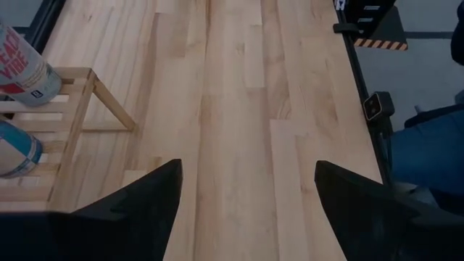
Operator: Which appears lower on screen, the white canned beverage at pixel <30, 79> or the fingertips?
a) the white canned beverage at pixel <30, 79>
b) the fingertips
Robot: b
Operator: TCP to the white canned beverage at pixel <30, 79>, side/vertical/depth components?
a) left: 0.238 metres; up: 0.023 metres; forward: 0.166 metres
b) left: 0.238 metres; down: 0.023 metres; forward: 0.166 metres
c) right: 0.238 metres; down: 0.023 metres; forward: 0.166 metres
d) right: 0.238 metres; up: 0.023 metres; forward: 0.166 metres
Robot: a
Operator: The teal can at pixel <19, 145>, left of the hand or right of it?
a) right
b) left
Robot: b
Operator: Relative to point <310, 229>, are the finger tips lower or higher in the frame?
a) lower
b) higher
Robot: b
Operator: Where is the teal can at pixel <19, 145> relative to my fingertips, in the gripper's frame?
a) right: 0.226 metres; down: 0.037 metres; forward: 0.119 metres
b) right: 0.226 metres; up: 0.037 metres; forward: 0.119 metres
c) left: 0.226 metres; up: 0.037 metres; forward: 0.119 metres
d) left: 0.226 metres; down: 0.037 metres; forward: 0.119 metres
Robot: d
